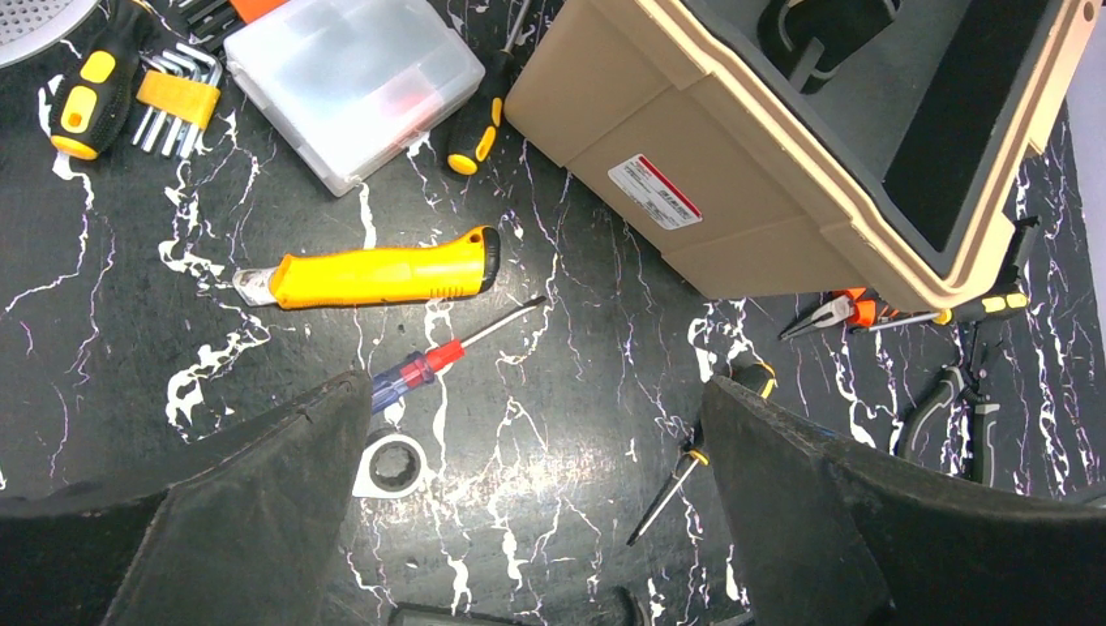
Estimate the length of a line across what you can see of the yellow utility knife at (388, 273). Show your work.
Real size ≈ 14.1 cm
Edges: (241, 295), (500, 257)
Size in the image = √((500 − 241)² + (295 − 257)²) = 262 px
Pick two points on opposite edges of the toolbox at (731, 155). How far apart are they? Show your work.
Real size ≈ 24.9 cm
Edges: (547, 155), (1025, 155)
Size in the image = 1025 − 547 = 478 px
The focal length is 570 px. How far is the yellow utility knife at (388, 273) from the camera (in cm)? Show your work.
Depth = focal length × real size ÷ size in the image = 570 × 14.1 ÷ 262 = 30.7 cm
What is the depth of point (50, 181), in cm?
27.1
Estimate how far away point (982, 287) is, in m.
0.260
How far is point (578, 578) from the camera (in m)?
0.358
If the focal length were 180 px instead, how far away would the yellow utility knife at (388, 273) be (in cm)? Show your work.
Depth = focal length × real size ÷ size in the image = 180 × 14.1 ÷ 262 = 9.7 cm
